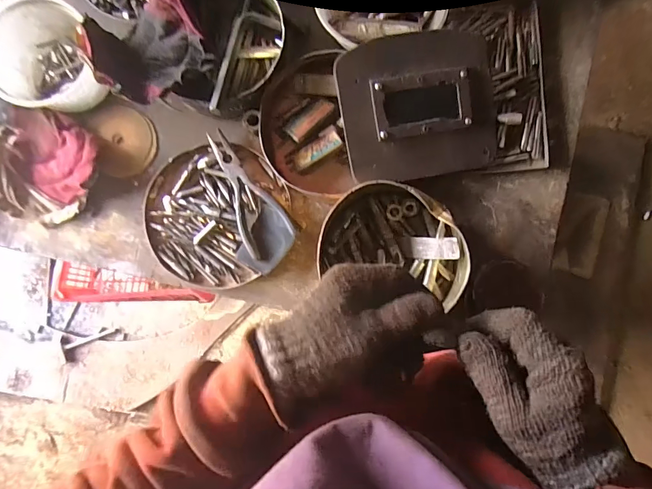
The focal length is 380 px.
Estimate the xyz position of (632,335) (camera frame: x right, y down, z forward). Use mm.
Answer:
(968, 288, 1115)

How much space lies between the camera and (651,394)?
1.13 metres

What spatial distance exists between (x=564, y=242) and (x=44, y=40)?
1.28 metres

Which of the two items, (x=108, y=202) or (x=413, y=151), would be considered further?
(x=108, y=202)

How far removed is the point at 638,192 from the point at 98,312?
1697mm

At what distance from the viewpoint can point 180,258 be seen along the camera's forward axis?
56.3 centimetres

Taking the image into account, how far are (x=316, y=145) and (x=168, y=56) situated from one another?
0.695ft

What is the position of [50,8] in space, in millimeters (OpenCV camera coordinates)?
(-350, -303, 531)

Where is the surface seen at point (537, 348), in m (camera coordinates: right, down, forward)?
(0.149, 0.073, 0.256)

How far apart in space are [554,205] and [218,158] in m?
0.48

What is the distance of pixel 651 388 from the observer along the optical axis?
1.13 m

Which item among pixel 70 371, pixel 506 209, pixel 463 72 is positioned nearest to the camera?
pixel 463 72

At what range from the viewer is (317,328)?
0.870ft

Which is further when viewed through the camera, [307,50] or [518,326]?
[307,50]

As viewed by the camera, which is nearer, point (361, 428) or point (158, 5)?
point (361, 428)

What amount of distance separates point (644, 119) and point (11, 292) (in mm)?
1967

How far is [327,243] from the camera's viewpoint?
53.2 centimetres

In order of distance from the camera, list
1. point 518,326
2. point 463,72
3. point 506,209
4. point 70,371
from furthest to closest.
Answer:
point 70,371
point 506,209
point 463,72
point 518,326

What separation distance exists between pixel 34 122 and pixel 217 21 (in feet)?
0.92

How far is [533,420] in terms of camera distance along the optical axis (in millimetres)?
252

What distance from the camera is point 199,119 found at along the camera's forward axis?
55.7cm

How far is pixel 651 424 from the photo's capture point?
113.8 cm

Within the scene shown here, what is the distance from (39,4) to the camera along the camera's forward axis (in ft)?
1.72
